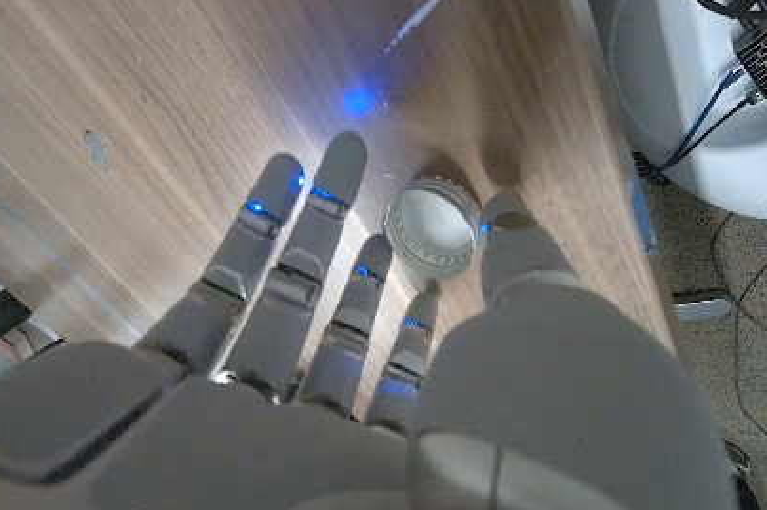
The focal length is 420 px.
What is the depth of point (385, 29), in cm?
13.7
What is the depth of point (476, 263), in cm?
18.2
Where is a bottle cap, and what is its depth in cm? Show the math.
Pixel: (434, 227)
Endpoints: (403, 260), (469, 194)
Apparent size = sqrt((469 - 403)^2 + (260 - 194)^2) = 93 px
Real size ≈ 4.0 cm
Distance from the camera = focal length * real size / apparent size = 420 * 4.0 / 93 = 18.1 cm
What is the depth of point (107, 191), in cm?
28.2
